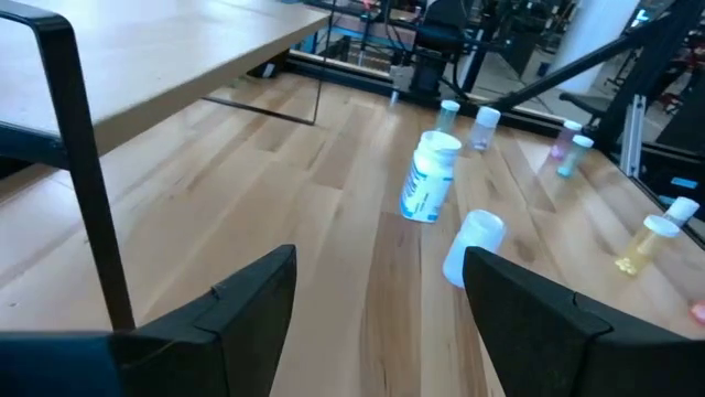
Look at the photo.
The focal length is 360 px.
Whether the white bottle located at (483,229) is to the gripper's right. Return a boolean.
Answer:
true
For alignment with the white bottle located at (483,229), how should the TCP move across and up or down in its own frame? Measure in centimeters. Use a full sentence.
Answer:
The alignment correction needed for the white bottle located at (483,229) in gripper coordinates is 8.8 cm to the right and 5.8 cm down.
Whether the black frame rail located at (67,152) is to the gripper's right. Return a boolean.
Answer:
false
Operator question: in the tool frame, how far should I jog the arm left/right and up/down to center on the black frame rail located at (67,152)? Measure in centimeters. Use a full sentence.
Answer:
The alignment correction needed for the black frame rail located at (67,152) in the gripper's own frame is 9.4 cm to the left and 3.4 cm up.
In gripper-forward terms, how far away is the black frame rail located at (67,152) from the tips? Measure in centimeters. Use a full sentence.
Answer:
To be level with the black frame rail located at (67,152), the gripper must still advance 0.5 cm.
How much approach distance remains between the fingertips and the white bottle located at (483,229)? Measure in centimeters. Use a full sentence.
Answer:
The white bottle located at (483,229) lies ahead of the gripper tips, along the gripper axis, by 15.4 cm.
